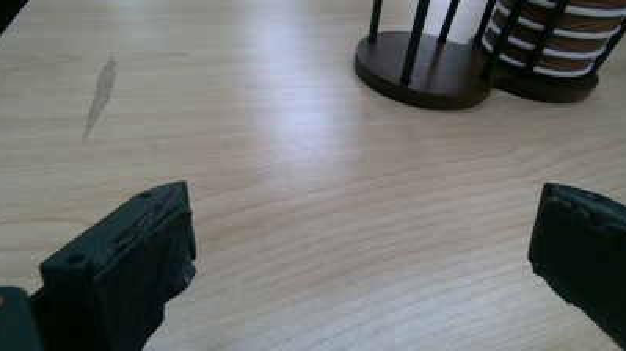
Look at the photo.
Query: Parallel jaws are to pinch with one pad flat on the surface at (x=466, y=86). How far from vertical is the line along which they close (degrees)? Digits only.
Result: 3
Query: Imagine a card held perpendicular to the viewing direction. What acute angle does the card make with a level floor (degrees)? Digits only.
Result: 47
